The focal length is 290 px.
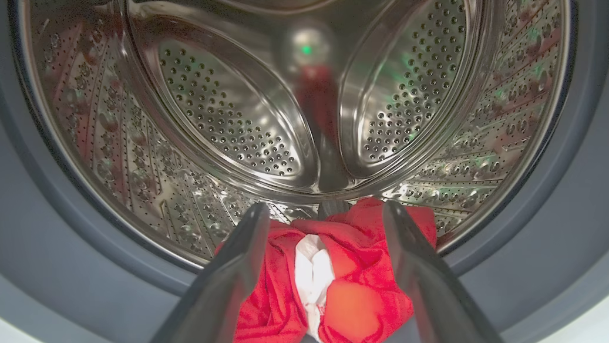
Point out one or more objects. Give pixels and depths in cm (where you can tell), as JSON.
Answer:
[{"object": "grey gasket", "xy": [37, 222], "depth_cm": 17.9}, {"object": "steel drum", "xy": [213, 104]}]

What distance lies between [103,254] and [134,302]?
0.140ft

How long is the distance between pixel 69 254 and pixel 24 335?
1.94 inches

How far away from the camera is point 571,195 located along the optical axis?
121 mm

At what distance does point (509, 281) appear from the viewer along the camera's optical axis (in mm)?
143

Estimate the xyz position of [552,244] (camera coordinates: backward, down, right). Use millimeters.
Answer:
(-127, 35, 121)

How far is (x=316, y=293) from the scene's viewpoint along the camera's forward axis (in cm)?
19.6

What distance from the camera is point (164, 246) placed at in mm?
252

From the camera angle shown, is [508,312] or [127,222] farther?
[127,222]

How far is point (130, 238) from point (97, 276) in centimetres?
4.7

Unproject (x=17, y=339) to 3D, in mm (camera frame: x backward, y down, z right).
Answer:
(-164, 98, -169)

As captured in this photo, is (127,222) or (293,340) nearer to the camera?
(293,340)

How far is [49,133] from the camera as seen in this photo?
0.209 metres

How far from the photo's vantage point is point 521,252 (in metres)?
0.140

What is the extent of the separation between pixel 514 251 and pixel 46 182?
0.293 metres

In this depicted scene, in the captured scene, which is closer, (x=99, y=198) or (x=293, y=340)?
(x=293, y=340)

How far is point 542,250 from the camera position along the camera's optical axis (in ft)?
0.427

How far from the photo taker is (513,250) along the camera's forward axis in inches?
5.71
